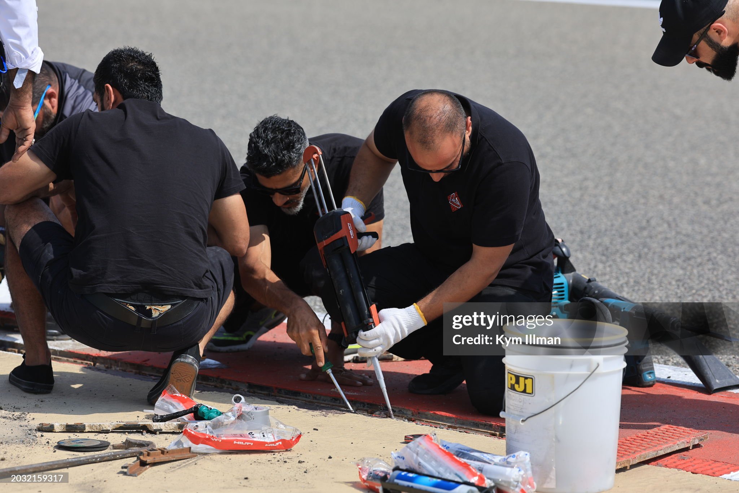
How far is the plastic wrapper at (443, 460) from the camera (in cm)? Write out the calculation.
Edge pixels: (392, 457), (492, 482)
Actual size ≈ 31.6 cm
Apparent size = √((492 - 392)² + (482 - 457)²) = 103 px
Focal length ≈ 1610 px
Distance from the camera = focal length × actual size / apparent size = 1610 × 31.6 / 103 = 493.9 cm
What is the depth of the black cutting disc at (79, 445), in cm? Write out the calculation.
Edge pixels: (55, 445), (109, 445)
Actual size ≈ 18.9 cm
Apparent size = 109 - 55 = 54 px
Distance from the camera = focal length × actual size / apparent size = 1610 × 18.9 / 54 = 563.5 cm
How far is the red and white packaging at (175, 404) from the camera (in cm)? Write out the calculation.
Edge pixels: (154, 407), (194, 418)
Actual size ≈ 16.6 cm
Apparent size = √((194 - 154)² + (418 - 407)²) = 41 px
Distance from the camera = focal length × actual size / apparent size = 1610 × 16.6 / 41 = 651.9 cm
